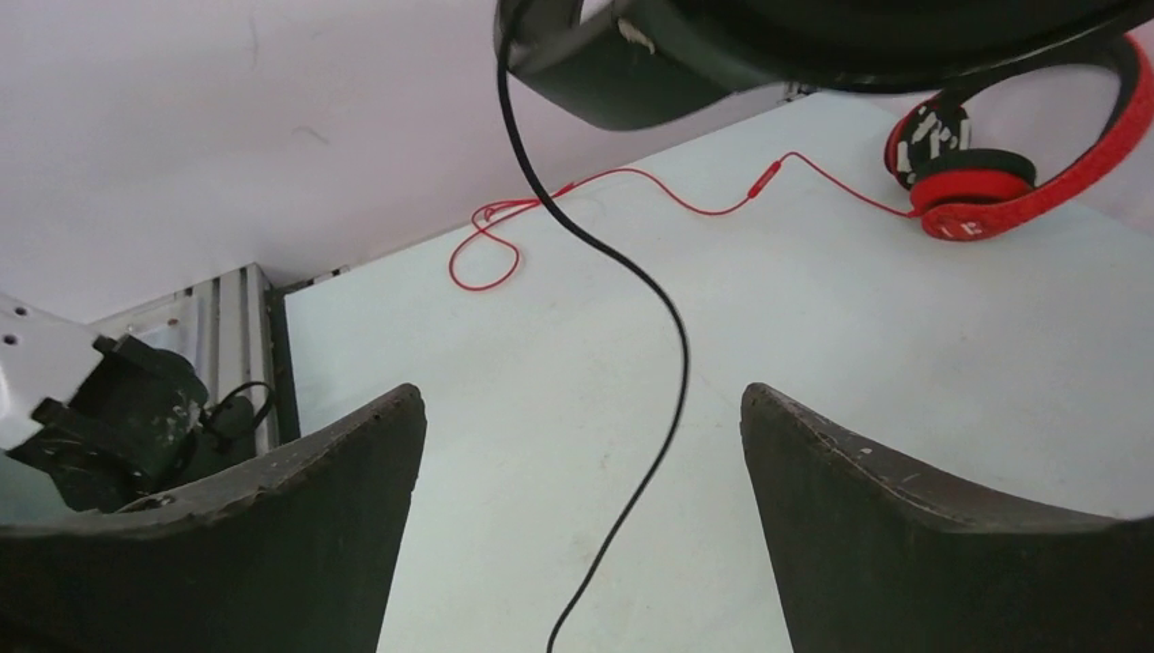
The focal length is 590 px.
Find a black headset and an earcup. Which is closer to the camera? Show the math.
Black headset: pixel (638, 64), depth: about 10.2 cm
Earcup: pixel (972, 176), depth: about 46.1 cm
Comparison: 10.2 < 46.1
Answer: black headset
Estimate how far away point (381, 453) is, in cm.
12.0
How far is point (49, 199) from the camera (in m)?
0.536
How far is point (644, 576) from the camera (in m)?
0.357
